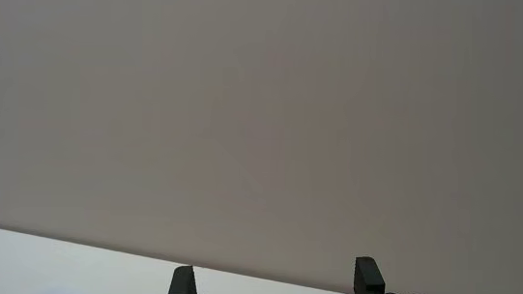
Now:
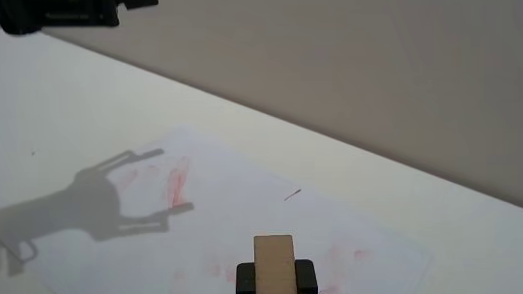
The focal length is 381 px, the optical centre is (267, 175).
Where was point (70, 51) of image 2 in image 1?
out of view
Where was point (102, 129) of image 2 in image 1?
out of view
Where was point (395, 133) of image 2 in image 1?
[254, 252]
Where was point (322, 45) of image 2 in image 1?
[175, 190]
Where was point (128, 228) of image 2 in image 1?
out of view
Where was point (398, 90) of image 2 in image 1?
[245, 216]
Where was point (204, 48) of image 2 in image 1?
[71, 204]
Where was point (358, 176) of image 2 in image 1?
out of view
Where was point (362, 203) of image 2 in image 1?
out of view
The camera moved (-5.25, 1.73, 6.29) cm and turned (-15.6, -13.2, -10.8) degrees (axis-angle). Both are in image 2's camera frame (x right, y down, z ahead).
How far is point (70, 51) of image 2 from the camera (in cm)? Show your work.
Same point in image 1: out of view, so can't triangulate
Estimated depth ≈ 54.9 cm
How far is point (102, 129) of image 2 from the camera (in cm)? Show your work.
Same point in image 1: out of view, so can't triangulate
Estimated depth ≈ 41.6 cm
